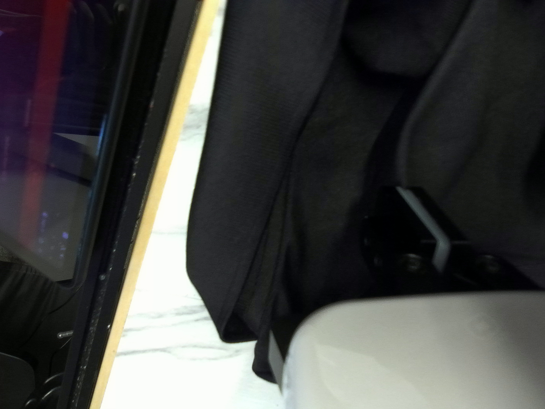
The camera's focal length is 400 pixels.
need distance pixel [108, 354] to pixel [182, 42]
I need it in inches. Number only. 7.7
dist the t-shirt at [338, 144] to pixel [229, 40]? I need it in inches. Number only. 2.7
The t-shirt at [338, 144] closer than 3.5 inches to the lens? No
How far off is pixel [57, 207] from whoever took this picture? I need it in inches. Number only. 7.2
Tell me which of pixel [108, 354] and pixel [351, 124] is more distant from the lens. pixel [108, 354]
